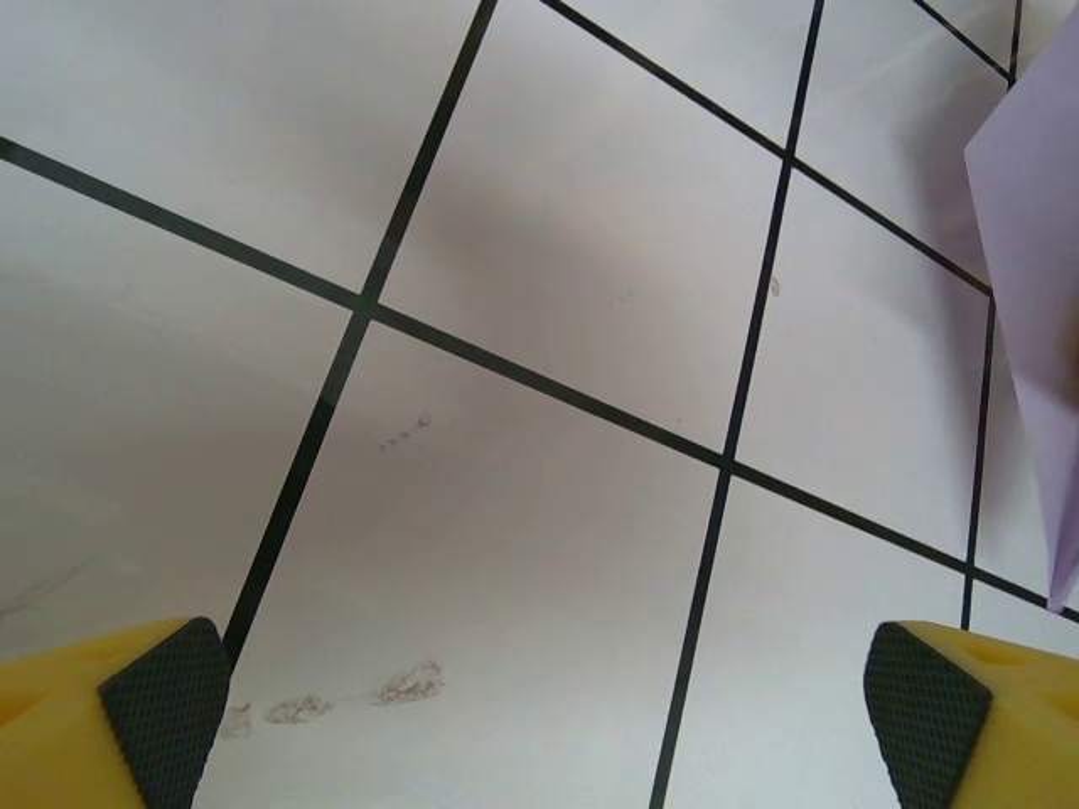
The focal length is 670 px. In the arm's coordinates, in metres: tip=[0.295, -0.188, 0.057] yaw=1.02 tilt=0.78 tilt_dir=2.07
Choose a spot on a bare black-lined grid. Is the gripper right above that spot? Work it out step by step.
Bare black-lined grid: pixel (365, 307)
Going straight down, the gripper lands at: (437, 615)
Error right in the image: about -0.018 m
Error up in the image: about 0.064 m
Image right, in the arm's axes = (cos(yaw), sin(yaw)) = (cos(1.02), sin(1.02)) = (0.523, 0.852)
Image up, in the arm's axes = (-sin(yaw), cos(yaw)) = (-0.852, 0.523)
Move = error right * image right + error up * image up = -0.018 * (0.523, 0.852) + 0.064 * (-0.852, 0.523) = (-0.064, 0.018) m
Target = tip + move = (0.295, -0.188) + (-0.064, 0.018) = (0.231, -0.170) m
Length of the move = sqrt((-0.064)^2 + 0.018^2) = 0.066 m
Lined up (within 0.02 m)? 0.066 >= 0.02, so no
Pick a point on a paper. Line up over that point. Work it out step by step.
Paper: pixel (1032, 307)
Going straight down, the gripper lands at: (437, 615)
Error right in the image: about 0.181 m
Error up in the image: about 0.087 m
Image right, in the arm's axes = (cos(yaw), sin(yaw)) = (cos(1.02), sin(1.02)) = (0.523, 0.852)
Image up, in the arm's axes = (-sin(yaw), cos(yaw)) = (-0.852, 0.523)
Move = error right * image right + error up * image up = 0.181 * (0.523, 0.852) + 0.087 * (-0.852, 0.523) = (0.021, 0.200) m
Target = tip + move = (0.295, -0.188) + (0.021, 0.200) = (0.316, 0.012) m
Length of the move = sqrt(0.021^2 + 0.200^2) = 0.201 m
Lined up to begin with (within 0.02 m)? 0.201 >= 0.02, so no
